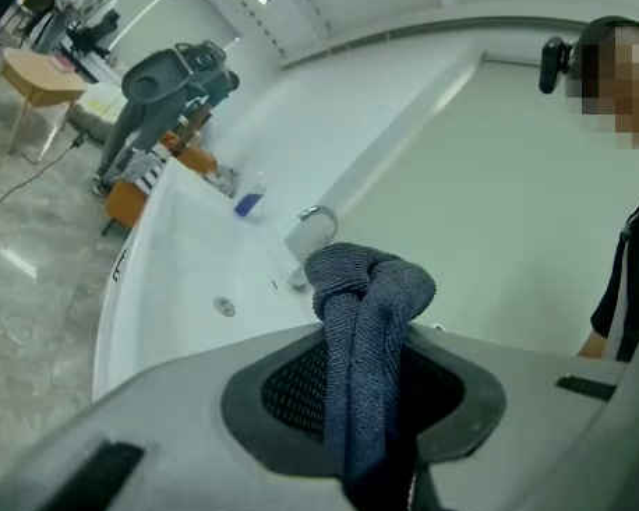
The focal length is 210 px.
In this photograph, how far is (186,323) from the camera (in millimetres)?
457

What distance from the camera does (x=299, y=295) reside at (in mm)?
664

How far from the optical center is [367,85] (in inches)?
44.51

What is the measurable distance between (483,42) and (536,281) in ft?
5.472

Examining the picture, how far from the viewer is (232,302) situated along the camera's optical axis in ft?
2.088

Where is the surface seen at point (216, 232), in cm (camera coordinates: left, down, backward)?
(38.5, -7.7, -76.2)

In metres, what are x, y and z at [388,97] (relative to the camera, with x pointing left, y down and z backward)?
(-0.376, -0.894, -0.938)

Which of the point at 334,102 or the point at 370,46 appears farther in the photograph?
the point at 370,46

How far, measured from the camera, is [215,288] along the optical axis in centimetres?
62.2

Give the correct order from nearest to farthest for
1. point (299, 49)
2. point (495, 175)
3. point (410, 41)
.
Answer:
point (495, 175) → point (410, 41) → point (299, 49)

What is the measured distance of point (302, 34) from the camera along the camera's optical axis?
234.5 cm

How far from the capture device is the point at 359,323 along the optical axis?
0.285 feet

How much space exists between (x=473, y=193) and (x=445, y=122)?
51.5cm

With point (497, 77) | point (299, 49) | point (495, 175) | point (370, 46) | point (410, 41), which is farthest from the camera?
point (299, 49)

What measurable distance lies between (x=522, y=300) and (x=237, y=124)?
3713 mm

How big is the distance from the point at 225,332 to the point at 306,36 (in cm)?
412.9

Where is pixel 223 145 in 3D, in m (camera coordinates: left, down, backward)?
(1.399, -1.488, -2.636)

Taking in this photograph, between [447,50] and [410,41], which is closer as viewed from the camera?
[447,50]

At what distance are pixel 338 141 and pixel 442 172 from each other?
0.568m

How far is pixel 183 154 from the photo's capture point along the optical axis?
1611 millimetres

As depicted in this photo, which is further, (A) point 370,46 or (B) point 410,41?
(A) point 370,46

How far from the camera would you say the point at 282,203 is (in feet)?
3.411

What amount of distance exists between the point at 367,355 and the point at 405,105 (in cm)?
116.0
